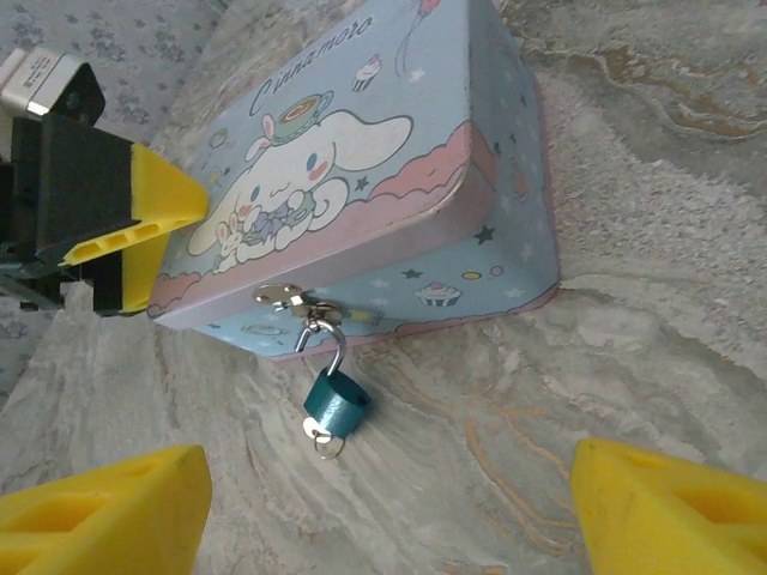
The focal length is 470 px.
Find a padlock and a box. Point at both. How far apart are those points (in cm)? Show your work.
Padlock: at (337, 404), depth ≈ 19.1 cm
Box: at (376, 179), depth ≈ 14.5 cm
Difference in the image plane ≈ 8.3 cm
Depth difference = 19.1 − 14.5 = 4.6 cm
Distance = √(difference in the image plane² + depth difference²) = √(8.3² + 4.6²) = 9.5 cm
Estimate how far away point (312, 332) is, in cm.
19.2
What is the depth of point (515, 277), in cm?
15.7
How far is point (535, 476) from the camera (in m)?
0.152
